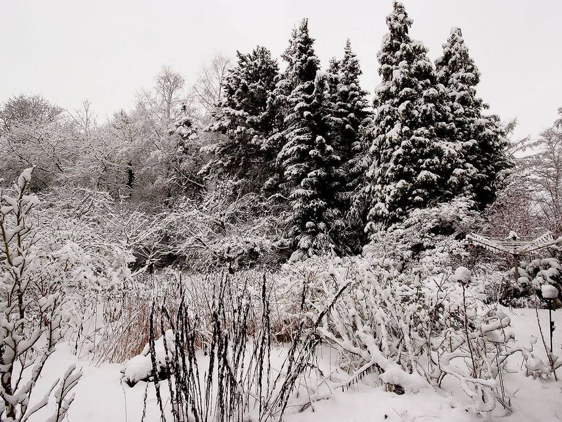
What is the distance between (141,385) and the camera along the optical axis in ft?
8.28

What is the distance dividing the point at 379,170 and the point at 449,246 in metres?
4.10

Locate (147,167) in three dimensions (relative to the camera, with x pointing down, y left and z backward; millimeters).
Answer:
(-2318, 6972, -16033)

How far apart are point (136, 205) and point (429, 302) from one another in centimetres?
1563

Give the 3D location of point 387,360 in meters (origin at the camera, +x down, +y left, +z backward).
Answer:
(1.11, -0.80, -2.16)

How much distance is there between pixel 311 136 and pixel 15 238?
9.76m

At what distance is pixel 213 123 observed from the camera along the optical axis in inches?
636

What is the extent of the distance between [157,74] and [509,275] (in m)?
21.6

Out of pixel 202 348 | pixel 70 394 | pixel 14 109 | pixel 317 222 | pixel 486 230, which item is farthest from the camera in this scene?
pixel 14 109

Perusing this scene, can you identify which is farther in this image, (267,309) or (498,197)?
(498,197)

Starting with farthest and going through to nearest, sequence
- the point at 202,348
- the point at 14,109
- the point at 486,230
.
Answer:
the point at 14,109, the point at 486,230, the point at 202,348

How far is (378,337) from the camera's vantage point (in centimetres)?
264

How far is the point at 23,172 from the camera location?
5.82 feet

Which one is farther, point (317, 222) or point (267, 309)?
point (317, 222)

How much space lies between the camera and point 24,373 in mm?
2998

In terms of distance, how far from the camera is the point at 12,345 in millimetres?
1459

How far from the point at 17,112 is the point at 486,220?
91.1 ft

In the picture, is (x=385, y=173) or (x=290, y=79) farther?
(x=290, y=79)

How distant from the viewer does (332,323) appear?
3196 millimetres

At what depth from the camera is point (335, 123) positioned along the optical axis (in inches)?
514

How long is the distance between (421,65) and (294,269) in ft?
36.6

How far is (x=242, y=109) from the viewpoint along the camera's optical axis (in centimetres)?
1457

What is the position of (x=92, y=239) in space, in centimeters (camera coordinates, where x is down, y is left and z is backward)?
(71, 472, -774)
